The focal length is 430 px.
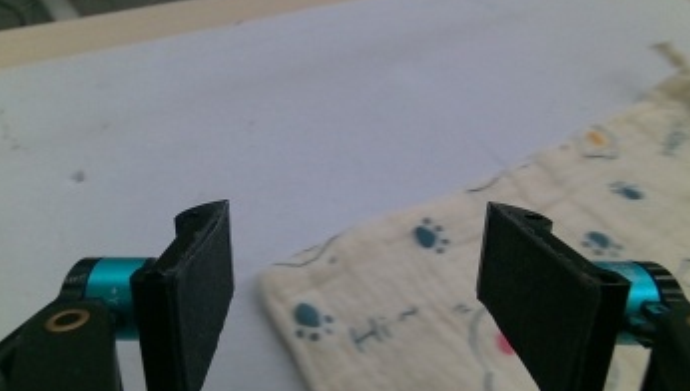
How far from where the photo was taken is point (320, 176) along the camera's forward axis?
0.203 meters

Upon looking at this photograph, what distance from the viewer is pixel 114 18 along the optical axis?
27.5 cm

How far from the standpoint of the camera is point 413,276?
17.6 cm

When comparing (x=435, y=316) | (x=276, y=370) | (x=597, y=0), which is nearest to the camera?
(x=276, y=370)

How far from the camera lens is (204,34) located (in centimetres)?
26.4

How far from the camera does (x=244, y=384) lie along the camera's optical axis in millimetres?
138

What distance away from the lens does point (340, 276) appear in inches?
6.71

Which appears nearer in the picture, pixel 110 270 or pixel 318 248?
pixel 110 270

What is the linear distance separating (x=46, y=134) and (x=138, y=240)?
0.079 meters

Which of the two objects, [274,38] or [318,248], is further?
[274,38]

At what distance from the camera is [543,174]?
230 millimetres

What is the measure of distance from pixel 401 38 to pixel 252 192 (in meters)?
0.167

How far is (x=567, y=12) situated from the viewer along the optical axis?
0.362 metres

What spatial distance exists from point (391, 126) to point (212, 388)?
15.6 centimetres

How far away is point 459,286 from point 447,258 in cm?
1.3

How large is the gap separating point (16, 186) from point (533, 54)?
1.032 ft

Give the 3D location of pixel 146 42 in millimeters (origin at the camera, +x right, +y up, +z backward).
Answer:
(-118, 91, -251)

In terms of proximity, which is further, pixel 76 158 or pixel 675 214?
pixel 675 214

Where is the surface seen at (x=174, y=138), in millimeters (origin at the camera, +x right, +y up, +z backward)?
(-82, 27, -204)

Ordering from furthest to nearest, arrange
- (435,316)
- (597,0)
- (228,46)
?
(597,0)
(228,46)
(435,316)

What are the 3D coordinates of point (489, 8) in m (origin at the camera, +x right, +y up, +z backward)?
(0.110, 0.143, -0.345)

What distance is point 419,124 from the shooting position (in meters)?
0.239

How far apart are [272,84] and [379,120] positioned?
0.064 m
